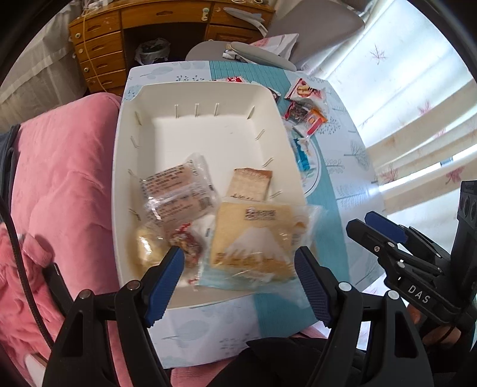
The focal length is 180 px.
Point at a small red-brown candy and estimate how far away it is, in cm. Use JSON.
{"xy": [186, 244], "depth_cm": 24.1}
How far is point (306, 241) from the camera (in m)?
0.208
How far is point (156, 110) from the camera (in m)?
0.284
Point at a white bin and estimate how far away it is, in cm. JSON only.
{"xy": [206, 86], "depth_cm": 26.1}
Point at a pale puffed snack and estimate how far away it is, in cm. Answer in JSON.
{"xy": [146, 247], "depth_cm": 19.3}
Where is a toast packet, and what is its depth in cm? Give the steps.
Location: (250, 185)
Endpoints: (230, 182), (269, 186)
Size in the image = sqrt((269 - 230)^2 + (186 - 182)^2) = 39 px
Actual size ≈ 6.5 cm
Distance = focal length * actual size / size in the image = 180 * 6.5 / 39 = 30.0 cm
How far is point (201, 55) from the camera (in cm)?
65.4
